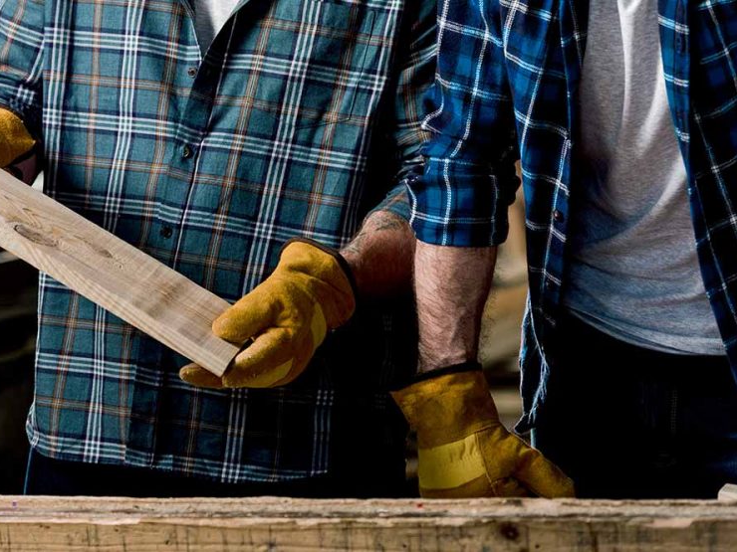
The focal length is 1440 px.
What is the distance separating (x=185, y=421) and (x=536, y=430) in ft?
1.58

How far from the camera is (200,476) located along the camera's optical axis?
201cm

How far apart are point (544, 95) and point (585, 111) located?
2.5 inches

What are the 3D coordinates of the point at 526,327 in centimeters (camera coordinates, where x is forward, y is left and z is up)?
(193, -21, -7)

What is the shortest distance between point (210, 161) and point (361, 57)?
250 mm

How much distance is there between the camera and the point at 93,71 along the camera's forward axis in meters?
2.01

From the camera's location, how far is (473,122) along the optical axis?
178cm

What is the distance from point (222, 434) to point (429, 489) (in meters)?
0.34

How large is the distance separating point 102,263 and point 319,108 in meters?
0.38

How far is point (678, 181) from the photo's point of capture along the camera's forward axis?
177cm

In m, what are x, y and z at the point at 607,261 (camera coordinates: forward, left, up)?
(1.87, -0.30, 0.02)

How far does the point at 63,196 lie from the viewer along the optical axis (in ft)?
6.64

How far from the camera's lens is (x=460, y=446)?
1.80 meters

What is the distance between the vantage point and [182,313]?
1.79m

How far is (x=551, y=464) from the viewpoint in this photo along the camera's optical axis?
6.00ft

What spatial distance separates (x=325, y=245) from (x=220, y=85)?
0.27m

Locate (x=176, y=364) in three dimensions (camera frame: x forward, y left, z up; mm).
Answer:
(2016, 270, -125)

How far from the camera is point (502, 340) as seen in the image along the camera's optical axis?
6.94m
